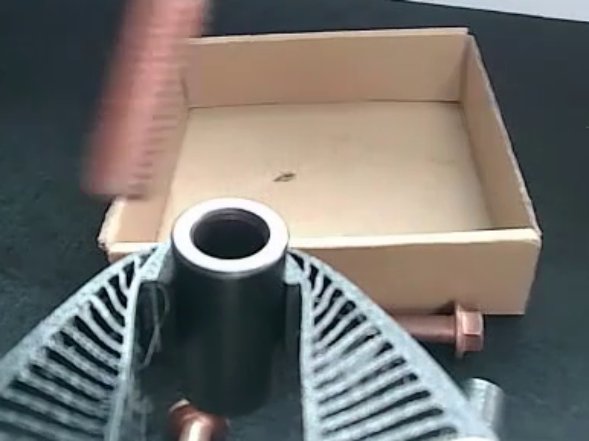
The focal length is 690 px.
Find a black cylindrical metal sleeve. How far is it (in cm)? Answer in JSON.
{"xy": [228, 325], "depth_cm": 11.7}
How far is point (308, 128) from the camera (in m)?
0.364
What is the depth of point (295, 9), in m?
0.470
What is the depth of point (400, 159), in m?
0.335
